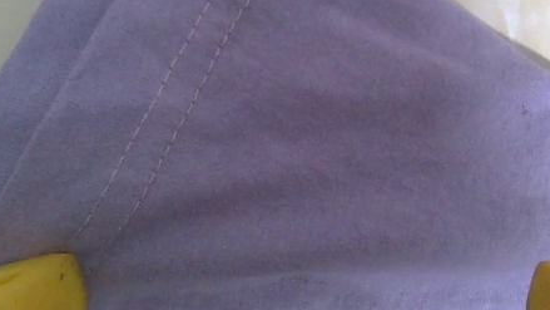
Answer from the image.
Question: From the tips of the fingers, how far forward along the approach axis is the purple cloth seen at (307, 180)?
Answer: About 25 millimeters.

